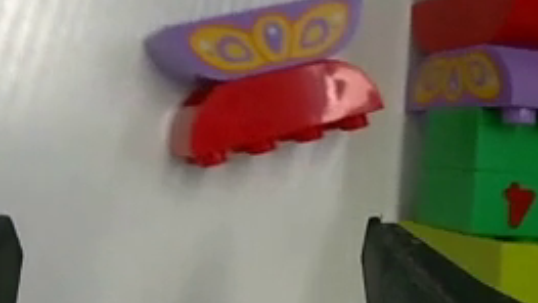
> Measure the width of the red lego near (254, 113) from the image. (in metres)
around 0.020 m
